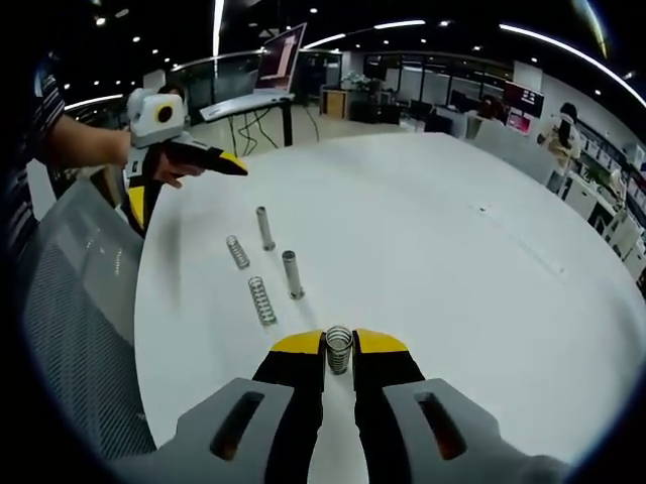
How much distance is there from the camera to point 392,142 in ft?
2.124

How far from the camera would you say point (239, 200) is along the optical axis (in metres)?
0.354

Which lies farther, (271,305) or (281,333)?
(271,305)

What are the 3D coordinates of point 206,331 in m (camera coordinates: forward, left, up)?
(0.172, 0.123, -0.091)

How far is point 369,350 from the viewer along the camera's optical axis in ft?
0.273

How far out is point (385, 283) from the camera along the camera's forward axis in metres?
0.224

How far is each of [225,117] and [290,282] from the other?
495mm

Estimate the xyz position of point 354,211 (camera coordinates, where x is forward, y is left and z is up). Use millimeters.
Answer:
(329, -37, 44)

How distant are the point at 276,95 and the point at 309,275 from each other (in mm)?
587

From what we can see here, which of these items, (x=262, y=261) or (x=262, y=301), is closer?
(x=262, y=301)

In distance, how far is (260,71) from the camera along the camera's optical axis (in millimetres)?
618

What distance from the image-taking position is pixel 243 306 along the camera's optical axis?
0.199m

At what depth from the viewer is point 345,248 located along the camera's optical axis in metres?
0.266

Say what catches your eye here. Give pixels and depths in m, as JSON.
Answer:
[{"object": "spring", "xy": [339, 349], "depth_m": 0.112}]

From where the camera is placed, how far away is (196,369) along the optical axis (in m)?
0.140

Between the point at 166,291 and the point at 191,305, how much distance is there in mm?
50

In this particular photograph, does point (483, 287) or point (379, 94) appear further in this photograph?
point (379, 94)

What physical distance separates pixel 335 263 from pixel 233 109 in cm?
49.8
